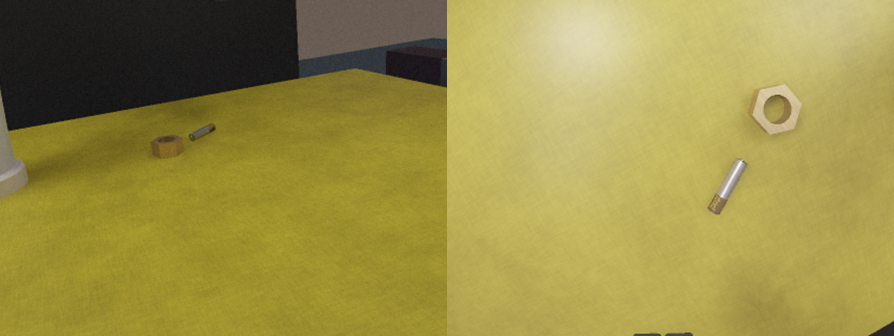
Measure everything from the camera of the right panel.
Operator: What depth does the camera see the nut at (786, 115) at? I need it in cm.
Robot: I'd estimate 24.4 cm.
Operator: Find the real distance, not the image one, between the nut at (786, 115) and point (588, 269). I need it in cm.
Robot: Looks like 19.9 cm.
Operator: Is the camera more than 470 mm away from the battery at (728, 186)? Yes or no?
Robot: no
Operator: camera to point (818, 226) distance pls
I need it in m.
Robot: I'd say 0.274 m.
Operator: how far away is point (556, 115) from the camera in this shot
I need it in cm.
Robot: The camera is 25.4 cm from point (556, 115).
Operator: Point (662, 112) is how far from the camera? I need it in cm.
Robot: 25.4 cm.
